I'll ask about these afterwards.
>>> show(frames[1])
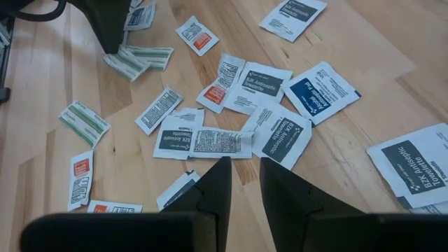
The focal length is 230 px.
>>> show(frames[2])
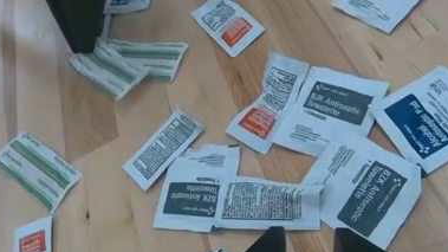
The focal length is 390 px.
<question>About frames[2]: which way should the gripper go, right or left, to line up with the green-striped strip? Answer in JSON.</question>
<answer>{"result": "left"}</answer>
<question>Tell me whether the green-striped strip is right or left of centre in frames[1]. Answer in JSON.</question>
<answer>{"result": "left"}</answer>
